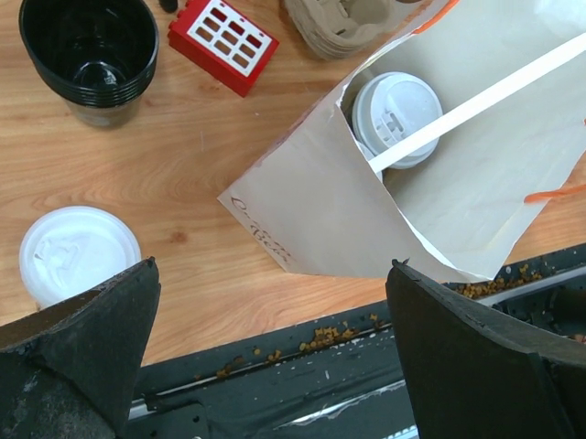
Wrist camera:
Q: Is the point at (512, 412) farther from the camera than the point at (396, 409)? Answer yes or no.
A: no
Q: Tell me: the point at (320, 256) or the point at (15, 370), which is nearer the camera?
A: the point at (15, 370)
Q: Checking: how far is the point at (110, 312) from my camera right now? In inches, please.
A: 4.0 inches
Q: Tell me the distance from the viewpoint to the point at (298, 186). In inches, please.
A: 9.9 inches
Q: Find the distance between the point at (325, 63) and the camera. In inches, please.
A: 18.9 inches
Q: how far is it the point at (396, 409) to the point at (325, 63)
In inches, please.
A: 16.4 inches
